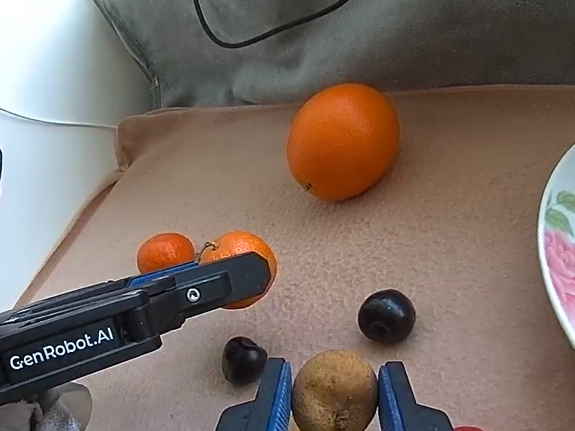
**Question:** To centre the dark round fruit at <386, 317> in the photo, should the dark round fruit at <386, 317> be slid right or left, as seen from the camera?
**Answer:** left

**Question:** To get rid of the dark round fruit at <386, 317> with a single half-width crop, which side should I cut away, right or left?
**Answer:** right

